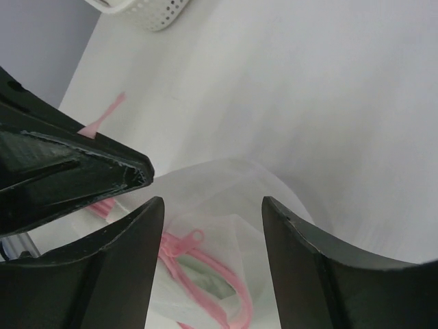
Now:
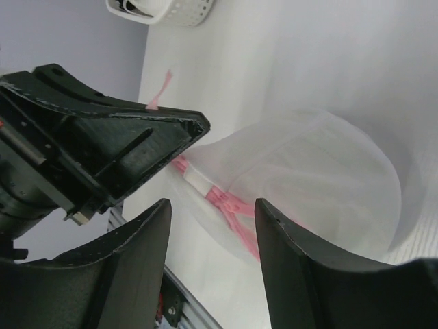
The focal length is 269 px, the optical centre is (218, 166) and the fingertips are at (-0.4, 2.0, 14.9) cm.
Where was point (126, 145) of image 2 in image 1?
[38, 169]
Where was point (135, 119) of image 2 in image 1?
[58, 145]
